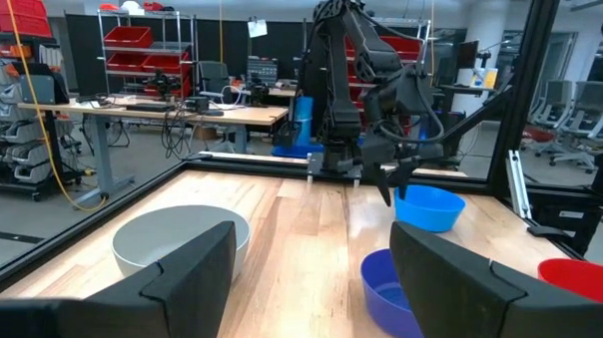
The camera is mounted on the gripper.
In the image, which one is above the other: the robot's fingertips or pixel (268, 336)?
the robot's fingertips
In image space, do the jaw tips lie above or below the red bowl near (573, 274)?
above
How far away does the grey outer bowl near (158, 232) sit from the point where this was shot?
17.0 in
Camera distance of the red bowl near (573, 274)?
15.1 in
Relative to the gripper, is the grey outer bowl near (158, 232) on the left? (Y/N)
Y
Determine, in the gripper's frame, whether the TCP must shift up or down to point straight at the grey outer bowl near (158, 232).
down
